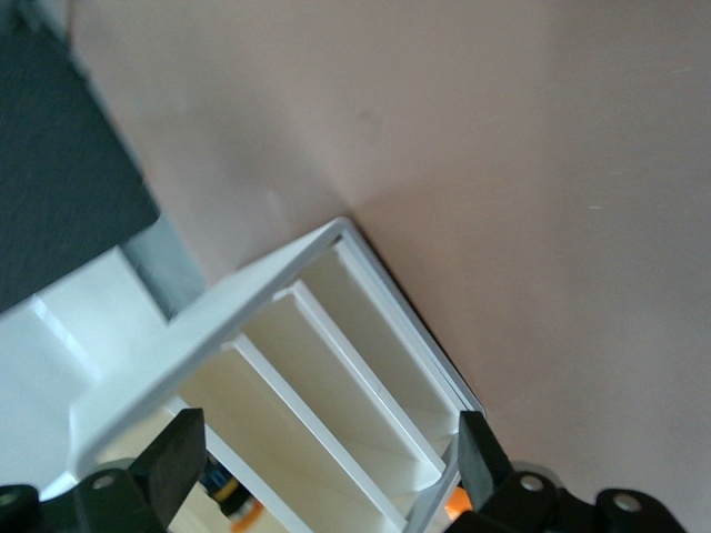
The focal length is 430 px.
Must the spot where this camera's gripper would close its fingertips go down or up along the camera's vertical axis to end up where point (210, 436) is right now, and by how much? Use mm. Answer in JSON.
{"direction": "down", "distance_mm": 61}

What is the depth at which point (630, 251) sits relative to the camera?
27.0cm

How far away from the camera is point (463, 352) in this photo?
17.46 inches

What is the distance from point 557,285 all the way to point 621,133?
12.2 centimetres

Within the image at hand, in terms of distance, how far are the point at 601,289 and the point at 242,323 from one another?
26.8 centimetres

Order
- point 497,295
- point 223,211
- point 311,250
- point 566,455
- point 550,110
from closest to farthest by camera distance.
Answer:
point 550,110
point 497,295
point 311,250
point 566,455
point 223,211

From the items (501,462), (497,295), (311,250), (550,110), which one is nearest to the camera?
(501,462)

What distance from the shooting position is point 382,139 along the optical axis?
1.119ft

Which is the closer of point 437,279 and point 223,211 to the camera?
point 437,279

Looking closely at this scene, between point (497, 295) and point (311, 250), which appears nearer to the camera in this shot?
point (497, 295)

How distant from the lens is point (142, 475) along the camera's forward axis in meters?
0.11

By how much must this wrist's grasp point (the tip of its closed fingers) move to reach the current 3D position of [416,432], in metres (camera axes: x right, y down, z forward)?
(0.067, 0.098, 0.262)

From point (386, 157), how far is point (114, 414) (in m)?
0.28

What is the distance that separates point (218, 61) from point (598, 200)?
354 mm

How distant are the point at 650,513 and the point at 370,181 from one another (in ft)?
1.05

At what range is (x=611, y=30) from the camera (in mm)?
210

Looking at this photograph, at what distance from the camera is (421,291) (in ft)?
1.40

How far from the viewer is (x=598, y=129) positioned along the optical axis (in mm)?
240

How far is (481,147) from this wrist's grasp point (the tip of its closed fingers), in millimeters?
215

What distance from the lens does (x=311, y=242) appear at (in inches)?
15.40

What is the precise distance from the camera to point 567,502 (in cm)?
10.2

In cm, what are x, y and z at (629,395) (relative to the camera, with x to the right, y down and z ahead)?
(21.5, 9.9, 33.9)

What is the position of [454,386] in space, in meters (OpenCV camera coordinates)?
(0.105, 0.126, 0.469)

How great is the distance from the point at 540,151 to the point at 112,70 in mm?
545

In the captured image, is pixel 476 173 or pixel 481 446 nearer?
pixel 481 446

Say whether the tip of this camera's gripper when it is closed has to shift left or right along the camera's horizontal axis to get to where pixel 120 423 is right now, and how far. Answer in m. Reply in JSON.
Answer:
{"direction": "left", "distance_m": 0.149}

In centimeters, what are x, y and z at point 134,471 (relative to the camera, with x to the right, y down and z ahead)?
(-6.0, 5.3, 11.4)
